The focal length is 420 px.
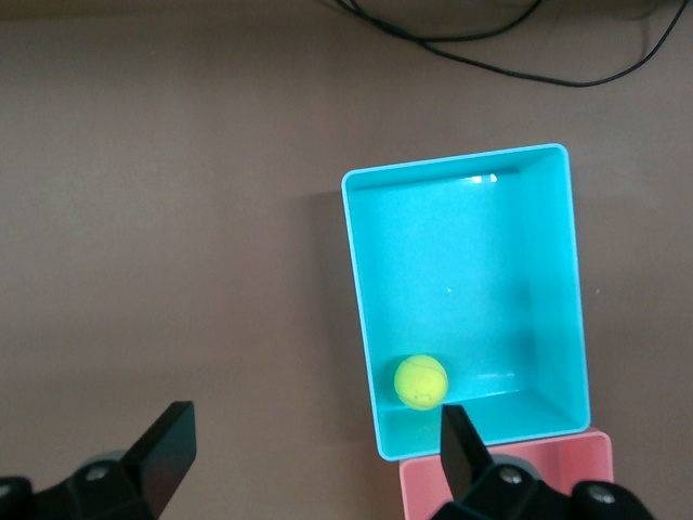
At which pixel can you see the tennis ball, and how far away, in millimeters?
[420, 382], 496 millimeters

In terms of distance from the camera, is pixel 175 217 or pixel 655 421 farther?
pixel 655 421

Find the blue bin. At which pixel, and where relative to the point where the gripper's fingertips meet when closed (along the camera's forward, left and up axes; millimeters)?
(466, 260), offset (383, -164, 61)

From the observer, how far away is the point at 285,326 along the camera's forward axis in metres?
0.55

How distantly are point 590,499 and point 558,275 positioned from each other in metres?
0.43

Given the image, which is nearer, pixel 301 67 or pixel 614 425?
pixel 301 67

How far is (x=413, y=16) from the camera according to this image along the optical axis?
523 millimetres

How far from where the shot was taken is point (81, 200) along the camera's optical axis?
528mm

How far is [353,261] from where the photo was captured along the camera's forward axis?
1.453 feet

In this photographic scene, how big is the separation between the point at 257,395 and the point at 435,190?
14.04 inches

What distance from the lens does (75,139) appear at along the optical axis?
1.714 feet

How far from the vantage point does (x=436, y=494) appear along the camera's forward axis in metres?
0.56

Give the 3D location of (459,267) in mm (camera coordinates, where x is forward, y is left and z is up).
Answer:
(547, -144, -7)

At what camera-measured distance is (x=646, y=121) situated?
0.54 meters

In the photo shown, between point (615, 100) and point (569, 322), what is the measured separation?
0.30 metres

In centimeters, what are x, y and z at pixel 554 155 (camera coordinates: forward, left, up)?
(45.3, -22.4, 11.6)

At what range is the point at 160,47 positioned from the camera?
51.7 cm

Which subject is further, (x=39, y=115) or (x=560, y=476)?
(x=560, y=476)

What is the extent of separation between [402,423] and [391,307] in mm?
147

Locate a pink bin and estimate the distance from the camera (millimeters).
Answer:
(420, 490), 564 millimeters
